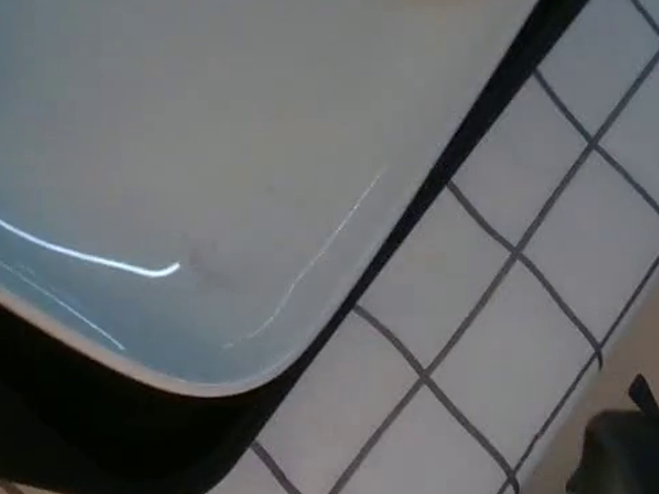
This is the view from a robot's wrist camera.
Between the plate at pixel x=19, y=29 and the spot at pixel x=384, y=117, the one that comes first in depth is the plate at pixel x=19, y=29.
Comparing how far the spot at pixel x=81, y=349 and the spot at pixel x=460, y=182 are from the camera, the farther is the spot at pixel x=460, y=182.
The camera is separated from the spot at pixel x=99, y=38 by 286 mm.
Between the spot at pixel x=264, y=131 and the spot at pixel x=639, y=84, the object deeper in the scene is the spot at pixel x=639, y=84.
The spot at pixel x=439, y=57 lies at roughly 330 mm from the camera.
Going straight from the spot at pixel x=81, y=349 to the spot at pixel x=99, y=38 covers 76 mm.
